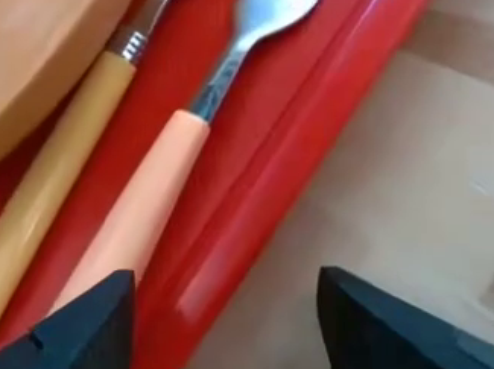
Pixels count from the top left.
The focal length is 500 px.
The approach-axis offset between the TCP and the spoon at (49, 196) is 4.0cm.
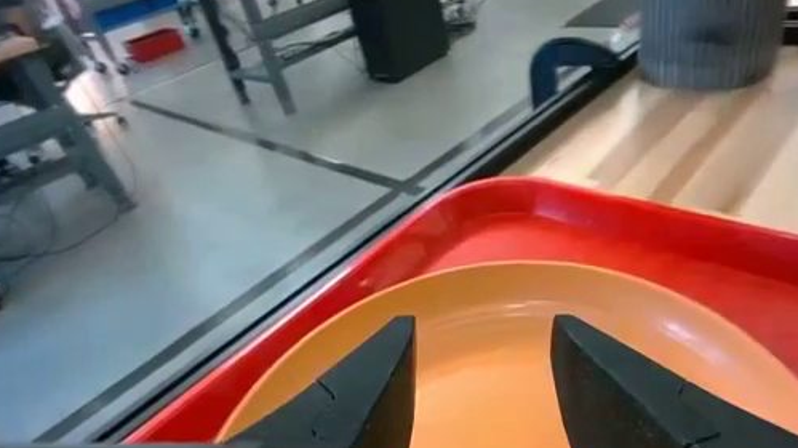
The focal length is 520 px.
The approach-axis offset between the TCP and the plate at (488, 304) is 16.8cm.
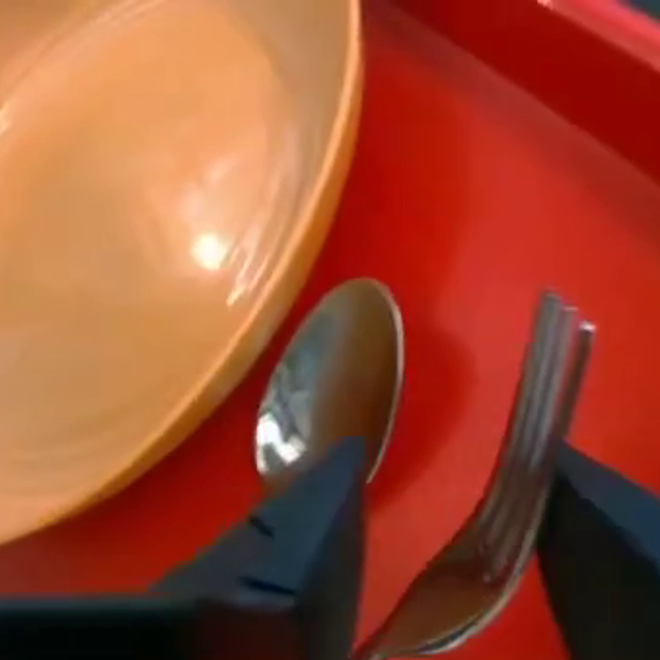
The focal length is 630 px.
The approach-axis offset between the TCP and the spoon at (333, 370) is 4.4cm.
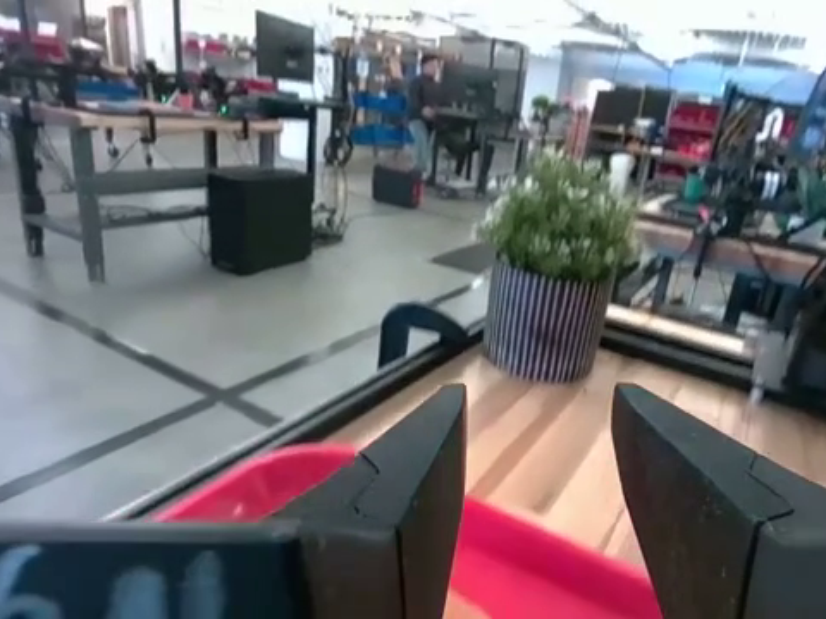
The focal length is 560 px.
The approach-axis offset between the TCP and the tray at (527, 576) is 17.3cm.
